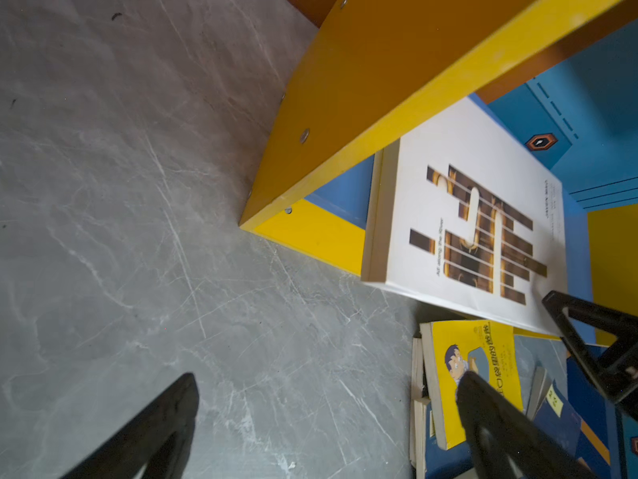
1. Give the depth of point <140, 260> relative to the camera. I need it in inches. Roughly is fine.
Maybe 10 inches.
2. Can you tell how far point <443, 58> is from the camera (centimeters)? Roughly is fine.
I'd say 8 centimeters.
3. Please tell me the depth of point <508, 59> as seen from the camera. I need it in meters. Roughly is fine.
Roughly 0.07 meters from the viewpoint.
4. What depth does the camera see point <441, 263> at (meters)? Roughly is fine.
Close to 0.19 meters.
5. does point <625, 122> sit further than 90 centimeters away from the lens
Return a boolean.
False
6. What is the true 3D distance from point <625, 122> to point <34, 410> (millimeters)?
About 767 millimeters apart.
